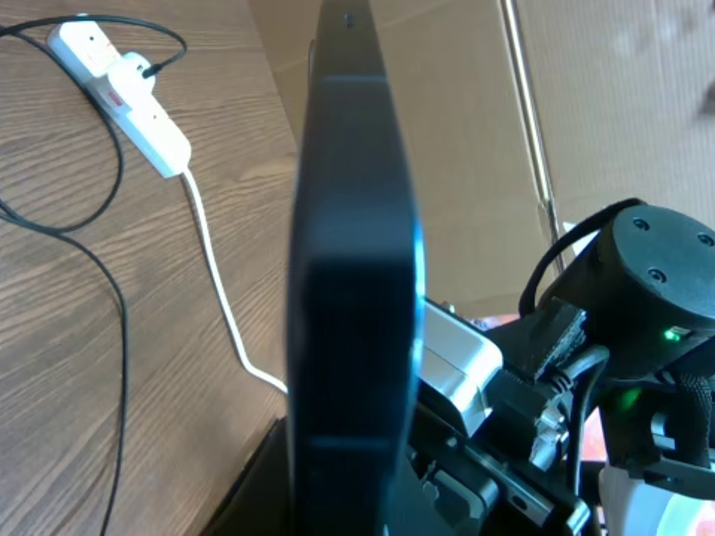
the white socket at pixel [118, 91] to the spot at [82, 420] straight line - 13.7 inches
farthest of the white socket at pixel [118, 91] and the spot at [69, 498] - The white socket at pixel [118, 91]
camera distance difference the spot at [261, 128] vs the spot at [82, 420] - 16.8 inches
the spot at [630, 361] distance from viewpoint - 8.4 inches
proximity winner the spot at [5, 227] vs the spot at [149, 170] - The spot at [5, 227]
